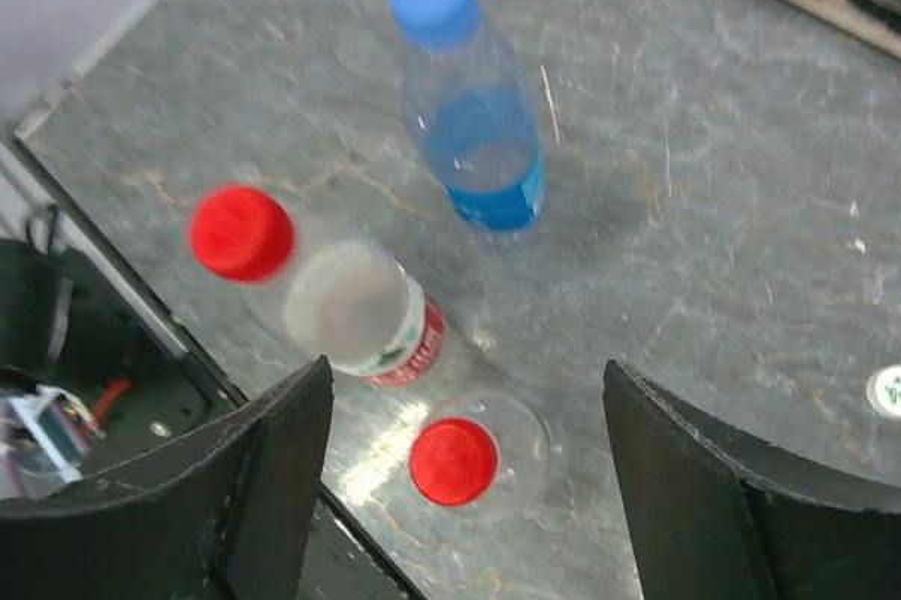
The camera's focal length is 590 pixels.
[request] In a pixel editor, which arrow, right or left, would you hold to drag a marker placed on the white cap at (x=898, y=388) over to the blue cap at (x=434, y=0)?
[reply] left
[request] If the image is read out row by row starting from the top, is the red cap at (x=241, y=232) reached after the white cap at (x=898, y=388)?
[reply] no
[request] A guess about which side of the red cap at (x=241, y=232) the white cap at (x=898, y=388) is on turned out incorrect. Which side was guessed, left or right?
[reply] left
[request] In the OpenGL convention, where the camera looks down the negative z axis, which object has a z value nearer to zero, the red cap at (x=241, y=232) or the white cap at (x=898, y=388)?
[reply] the red cap
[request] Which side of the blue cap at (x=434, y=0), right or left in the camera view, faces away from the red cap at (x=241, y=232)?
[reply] right
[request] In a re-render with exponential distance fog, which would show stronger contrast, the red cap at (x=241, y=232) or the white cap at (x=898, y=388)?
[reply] the red cap
